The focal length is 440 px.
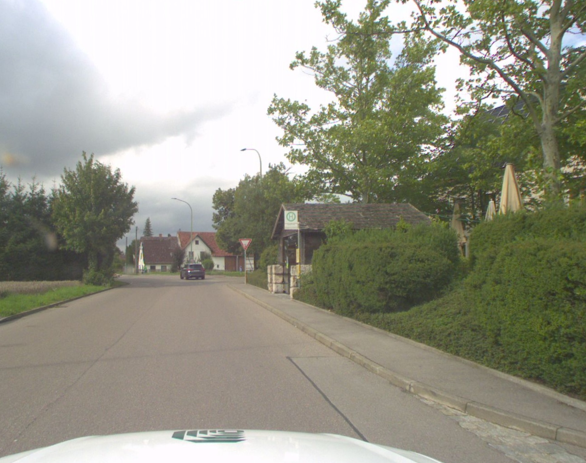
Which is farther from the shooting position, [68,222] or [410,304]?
[68,222]

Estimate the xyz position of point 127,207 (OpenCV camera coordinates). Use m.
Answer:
(-12.71, -1.88, 31.94)

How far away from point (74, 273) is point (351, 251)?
28986mm

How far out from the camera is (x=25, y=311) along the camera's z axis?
1289 cm

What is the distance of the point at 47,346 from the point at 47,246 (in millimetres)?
27293

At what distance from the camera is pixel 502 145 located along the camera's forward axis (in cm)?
1499

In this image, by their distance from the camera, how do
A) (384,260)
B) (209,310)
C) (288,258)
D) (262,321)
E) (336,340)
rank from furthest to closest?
1. (288,258)
2. (209,310)
3. (262,321)
4. (384,260)
5. (336,340)

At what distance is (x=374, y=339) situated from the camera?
8217 millimetres

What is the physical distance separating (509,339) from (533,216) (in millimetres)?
3409

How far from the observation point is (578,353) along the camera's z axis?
4.59 meters

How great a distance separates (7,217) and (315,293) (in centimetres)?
2893

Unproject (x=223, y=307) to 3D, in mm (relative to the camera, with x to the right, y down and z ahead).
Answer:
(-2477, 2615, 14992)

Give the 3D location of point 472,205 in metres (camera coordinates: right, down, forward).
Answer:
(9.51, -1.34, 27.28)

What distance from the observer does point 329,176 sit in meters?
24.8

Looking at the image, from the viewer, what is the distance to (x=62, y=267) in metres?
32.1

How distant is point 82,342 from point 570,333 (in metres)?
7.59

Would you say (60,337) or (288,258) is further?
(288,258)

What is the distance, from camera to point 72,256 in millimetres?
32444

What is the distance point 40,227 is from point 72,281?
796cm

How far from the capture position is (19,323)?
10.9 metres

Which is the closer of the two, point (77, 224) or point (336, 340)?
point (336, 340)

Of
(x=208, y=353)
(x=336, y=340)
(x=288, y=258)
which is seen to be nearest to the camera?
(x=208, y=353)

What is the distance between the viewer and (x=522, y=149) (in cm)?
1381
